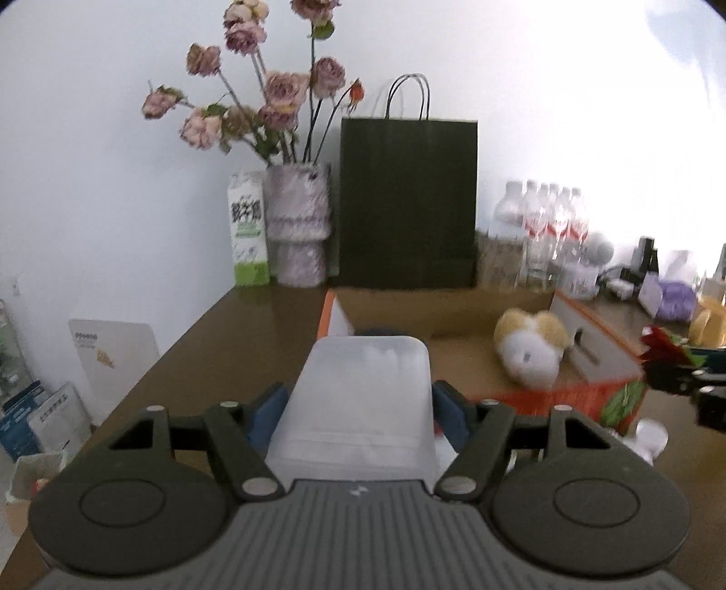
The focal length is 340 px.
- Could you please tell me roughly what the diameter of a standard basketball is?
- A standard full-size basketball is about 24 centimetres in diameter.
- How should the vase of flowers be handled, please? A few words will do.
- Gently, keeping it upright.
- Report the depth difference of the table near x=218, y=344 with respect to the orange cardboard box near x=608, y=358.
- Along the optical axis, the table near x=218, y=344 is offset behind the orange cardboard box near x=608, y=358 by 141 mm.
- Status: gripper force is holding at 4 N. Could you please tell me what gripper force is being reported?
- The reported gripper force is 4 N.
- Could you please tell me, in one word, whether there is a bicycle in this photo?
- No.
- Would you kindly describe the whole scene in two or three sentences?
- A dark gripper holds a smooth, pale, rounded object above a brown table. Behind it are an open box with reddish sides, a dark paper bag, a vase of pinkish flowers and some clear bottles. The wall in the background is plain and white.
